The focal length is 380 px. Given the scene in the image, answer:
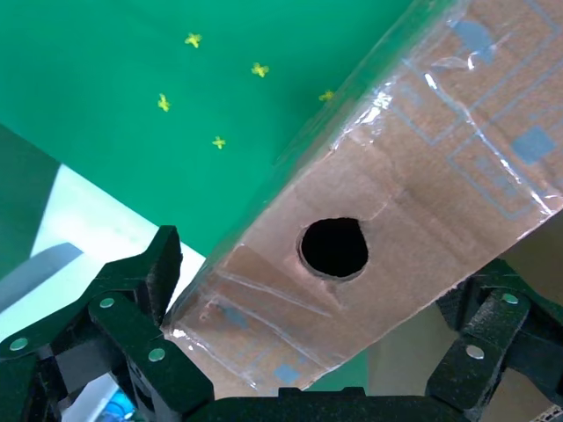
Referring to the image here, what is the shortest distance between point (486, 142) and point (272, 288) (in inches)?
2.61

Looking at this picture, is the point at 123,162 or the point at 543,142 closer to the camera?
the point at 543,142

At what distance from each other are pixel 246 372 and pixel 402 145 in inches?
3.35

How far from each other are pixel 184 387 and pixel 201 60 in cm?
29.0

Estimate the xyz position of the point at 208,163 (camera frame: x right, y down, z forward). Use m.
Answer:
(-0.067, -0.044, 0.355)

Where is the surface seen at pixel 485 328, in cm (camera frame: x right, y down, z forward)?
(4.8, 2.8, 9.1)

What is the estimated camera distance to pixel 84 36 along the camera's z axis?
1.076 ft

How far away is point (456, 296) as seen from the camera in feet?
0.393

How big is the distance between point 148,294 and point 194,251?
0.299 meters

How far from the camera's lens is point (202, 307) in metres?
0.117

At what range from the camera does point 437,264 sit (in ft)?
0.332

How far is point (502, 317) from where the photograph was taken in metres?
0.095

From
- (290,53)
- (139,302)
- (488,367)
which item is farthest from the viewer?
(290,53)

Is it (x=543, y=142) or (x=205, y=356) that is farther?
(x=205, y=356)

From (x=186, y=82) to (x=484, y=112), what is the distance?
0.285m

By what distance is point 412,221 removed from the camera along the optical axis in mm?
98

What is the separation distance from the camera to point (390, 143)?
0.299 ft

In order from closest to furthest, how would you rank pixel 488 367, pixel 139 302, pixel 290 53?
pixel 488 367 → pixel 139 302 → pixel 290 53

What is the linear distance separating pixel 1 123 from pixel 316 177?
43.2 centimetres

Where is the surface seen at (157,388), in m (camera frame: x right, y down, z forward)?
(-0.024, 0.035, 0.074)

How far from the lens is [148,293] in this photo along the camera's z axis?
113mm

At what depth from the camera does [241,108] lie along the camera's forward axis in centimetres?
32.4

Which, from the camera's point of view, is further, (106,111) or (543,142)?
(106,111)
